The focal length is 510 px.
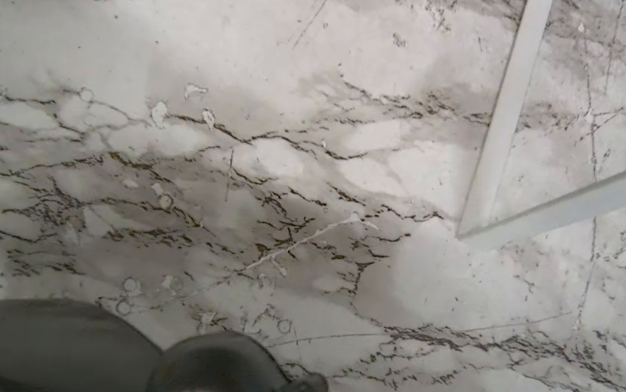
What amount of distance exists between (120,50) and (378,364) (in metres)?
0.157

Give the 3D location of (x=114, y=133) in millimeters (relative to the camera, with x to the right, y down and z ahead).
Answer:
(-77, -21, 208)

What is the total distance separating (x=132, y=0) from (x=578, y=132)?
0.207 meters

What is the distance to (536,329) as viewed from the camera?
21.6cm

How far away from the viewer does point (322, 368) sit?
0.198m

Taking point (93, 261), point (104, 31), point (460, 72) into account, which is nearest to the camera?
point (93, 261)

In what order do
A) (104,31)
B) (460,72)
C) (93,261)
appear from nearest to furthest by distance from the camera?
(93,261)
(104,31)
(460,72)

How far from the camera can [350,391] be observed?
19.7 centimetres

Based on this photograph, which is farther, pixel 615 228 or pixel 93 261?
pixel 615 228

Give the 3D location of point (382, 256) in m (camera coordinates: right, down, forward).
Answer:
(0.030, 0.025, 0.213)

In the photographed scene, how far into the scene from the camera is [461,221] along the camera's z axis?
0.222 metres

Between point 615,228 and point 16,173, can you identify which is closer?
point 16,173

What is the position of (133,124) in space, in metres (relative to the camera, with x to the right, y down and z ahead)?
(-0.070, -0.024, 0.210)

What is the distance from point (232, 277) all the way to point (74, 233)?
0.197 ft

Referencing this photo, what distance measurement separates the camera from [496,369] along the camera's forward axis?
20.9 cm

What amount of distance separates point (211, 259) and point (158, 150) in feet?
0.148

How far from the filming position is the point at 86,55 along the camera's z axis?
0.701 ft

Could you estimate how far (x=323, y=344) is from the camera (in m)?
0.200

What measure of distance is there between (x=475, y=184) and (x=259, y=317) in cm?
11.1

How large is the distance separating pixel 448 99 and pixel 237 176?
0.101 meters

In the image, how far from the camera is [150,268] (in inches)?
7.76

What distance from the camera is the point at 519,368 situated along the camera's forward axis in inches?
8.29
